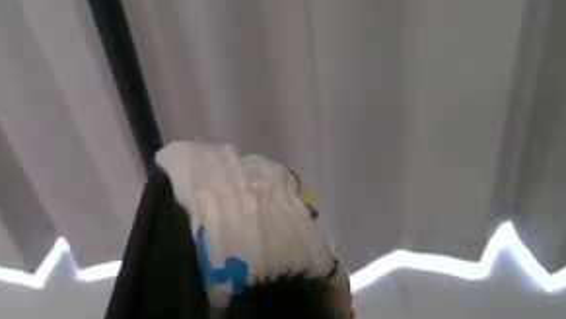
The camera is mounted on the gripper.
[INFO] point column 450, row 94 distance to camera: 110 cm
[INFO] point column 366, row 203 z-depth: 128 cm
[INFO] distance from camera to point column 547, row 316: 134 cm
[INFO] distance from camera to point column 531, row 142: 120 cm
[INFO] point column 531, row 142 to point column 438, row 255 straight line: 32 cm
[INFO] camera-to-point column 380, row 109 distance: 113 cm
